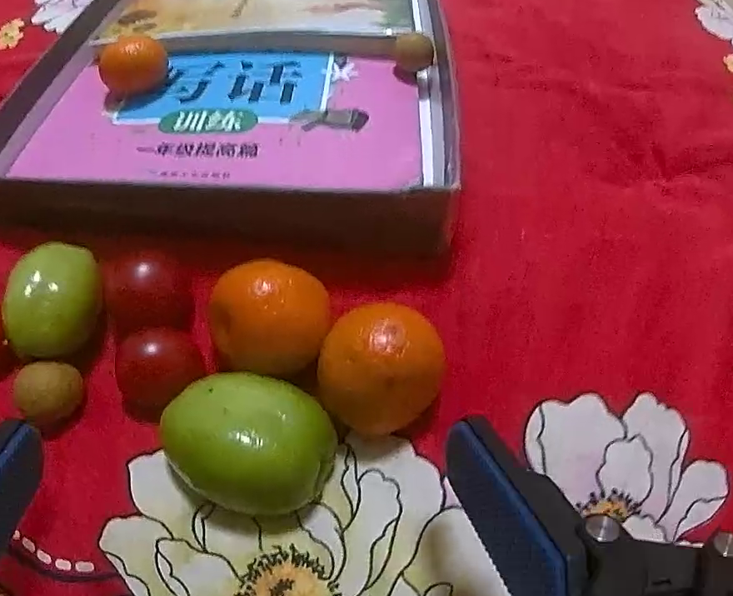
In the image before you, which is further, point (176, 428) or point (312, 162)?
point (312, 162)

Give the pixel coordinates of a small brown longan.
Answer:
(415, 48)

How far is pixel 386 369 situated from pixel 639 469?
0.314ft

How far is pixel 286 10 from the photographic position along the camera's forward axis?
285 millimetres

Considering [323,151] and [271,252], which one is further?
[323,151]

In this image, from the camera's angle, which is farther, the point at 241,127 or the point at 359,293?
the point at 241,127

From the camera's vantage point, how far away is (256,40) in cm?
26.8

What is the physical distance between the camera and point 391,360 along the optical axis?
148mm

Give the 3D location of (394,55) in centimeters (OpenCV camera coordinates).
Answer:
(2.0, -12.9, 25.5)

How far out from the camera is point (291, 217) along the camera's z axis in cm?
18.5

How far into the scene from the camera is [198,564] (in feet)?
0.455

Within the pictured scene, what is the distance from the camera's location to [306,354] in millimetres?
162

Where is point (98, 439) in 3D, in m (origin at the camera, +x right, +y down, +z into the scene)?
(-0.094, 0.053, 0.160)

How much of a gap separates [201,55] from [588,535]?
0.302 meters

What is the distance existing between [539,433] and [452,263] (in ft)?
0.239

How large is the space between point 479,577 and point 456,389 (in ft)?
0.206

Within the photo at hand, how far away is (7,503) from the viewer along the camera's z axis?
7.7 cm

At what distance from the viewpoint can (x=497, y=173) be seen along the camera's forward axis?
219mm
